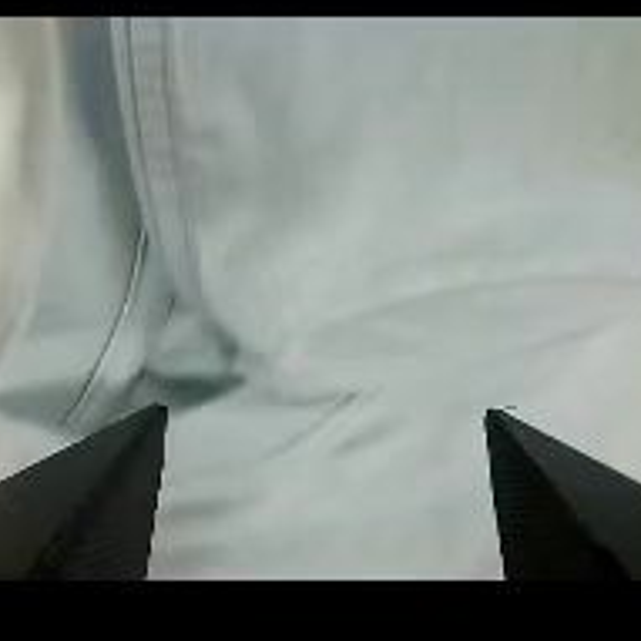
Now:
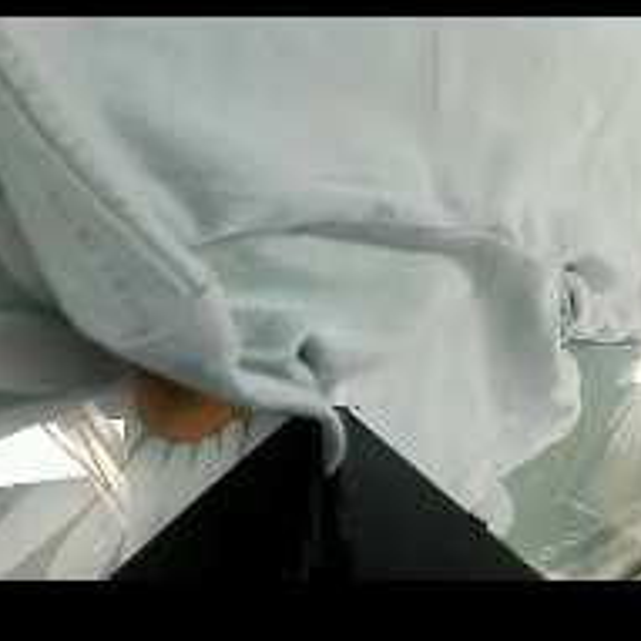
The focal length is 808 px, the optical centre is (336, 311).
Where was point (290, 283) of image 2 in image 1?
out of view
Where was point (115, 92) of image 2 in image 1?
out of view
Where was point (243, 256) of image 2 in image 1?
out of view
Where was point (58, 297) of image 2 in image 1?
out of view
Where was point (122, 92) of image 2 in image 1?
out of view
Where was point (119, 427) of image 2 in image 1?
out of view
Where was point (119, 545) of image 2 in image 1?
out of view
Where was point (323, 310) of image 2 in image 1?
out of view
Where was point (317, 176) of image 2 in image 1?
out of view
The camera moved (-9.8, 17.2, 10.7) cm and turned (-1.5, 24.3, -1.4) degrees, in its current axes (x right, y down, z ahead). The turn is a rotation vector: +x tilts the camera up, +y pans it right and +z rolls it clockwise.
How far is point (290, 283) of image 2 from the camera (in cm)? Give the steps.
Match in image 1: out of view, so can't triangulate
Depth: about 17.8 cm
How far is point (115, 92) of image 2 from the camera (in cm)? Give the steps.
Match in image 1: out of view, so can't triangulate
Depth: about 13.0 cm
